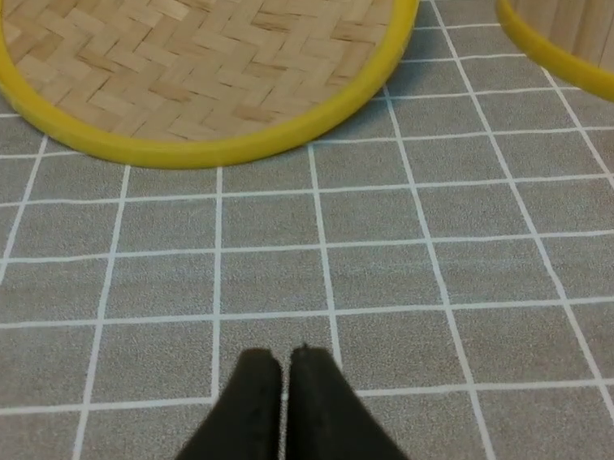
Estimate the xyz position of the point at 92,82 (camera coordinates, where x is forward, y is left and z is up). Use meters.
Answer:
(0.404, 0.119, 0.083)

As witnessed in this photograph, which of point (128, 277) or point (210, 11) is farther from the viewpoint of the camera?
point (210, 11)

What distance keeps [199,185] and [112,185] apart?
4.3 centimetres

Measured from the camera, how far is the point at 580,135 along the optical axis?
0.392m

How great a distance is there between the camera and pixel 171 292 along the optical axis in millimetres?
308

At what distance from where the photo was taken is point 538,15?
1.418 ft

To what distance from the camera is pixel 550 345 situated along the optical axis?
0.954ft

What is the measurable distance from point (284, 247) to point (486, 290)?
0.289ft

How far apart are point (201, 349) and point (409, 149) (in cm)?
16.1

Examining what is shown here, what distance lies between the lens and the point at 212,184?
0.362 metres

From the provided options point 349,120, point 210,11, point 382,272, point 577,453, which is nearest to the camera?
point 577,453

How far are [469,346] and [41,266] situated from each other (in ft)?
0.606

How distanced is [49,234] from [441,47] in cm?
26.4

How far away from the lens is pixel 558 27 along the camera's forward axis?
42.2 cm

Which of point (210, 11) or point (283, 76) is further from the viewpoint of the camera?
point (210, 11)

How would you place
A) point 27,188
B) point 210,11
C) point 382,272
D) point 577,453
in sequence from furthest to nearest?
point 210,11
point 27,188
point 382,272
point 577,453

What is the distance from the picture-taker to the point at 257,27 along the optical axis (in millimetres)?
440

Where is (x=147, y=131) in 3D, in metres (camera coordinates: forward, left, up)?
(0.382, 0.084, 0.052)

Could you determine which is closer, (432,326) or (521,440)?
(521,440)

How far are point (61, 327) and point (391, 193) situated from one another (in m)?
0.165

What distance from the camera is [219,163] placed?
37.0cm

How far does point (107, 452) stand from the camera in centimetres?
25.3

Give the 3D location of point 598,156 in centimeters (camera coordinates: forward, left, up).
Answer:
(37.8, -14.6, 3.7)
